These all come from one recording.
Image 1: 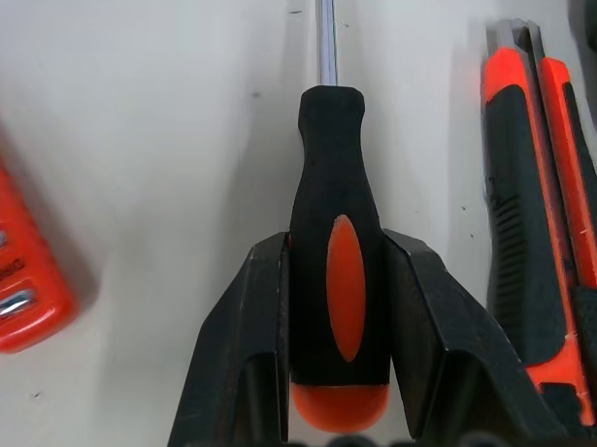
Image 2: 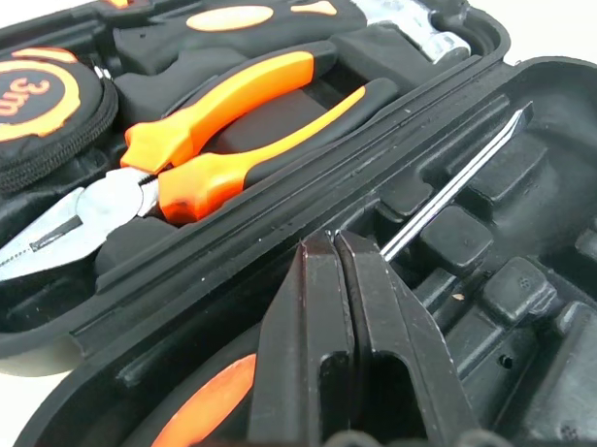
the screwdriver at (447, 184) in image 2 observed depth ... 5.1 in
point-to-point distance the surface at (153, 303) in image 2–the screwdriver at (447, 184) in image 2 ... 3.9 in
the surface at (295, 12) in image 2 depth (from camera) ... 6.8 in
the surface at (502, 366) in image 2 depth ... 3.8 in
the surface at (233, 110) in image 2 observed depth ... 5.4 in
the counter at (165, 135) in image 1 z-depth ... 4.5 in
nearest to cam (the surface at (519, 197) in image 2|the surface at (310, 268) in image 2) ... The surface at (310, 268) in image 2
